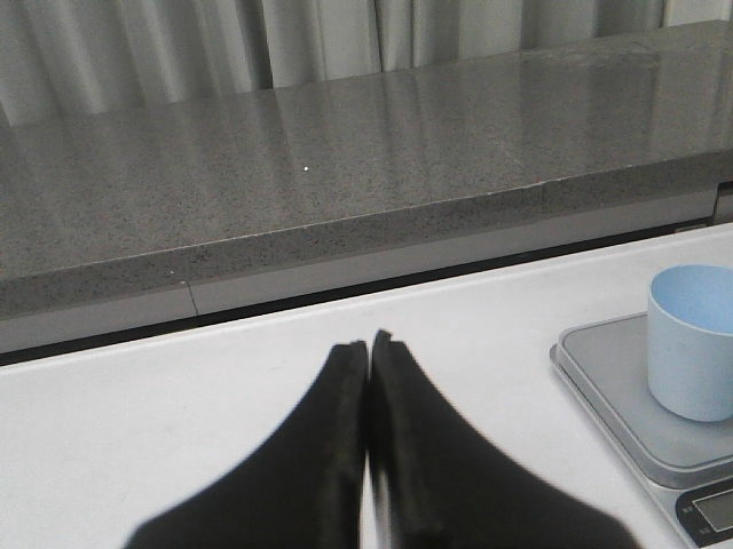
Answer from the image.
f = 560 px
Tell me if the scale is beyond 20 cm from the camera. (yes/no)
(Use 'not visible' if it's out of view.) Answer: Yes.
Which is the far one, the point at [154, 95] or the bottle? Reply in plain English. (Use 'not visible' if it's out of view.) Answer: not visible
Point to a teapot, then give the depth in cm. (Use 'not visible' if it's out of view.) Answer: not visible
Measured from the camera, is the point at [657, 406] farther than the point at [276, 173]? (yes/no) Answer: No.
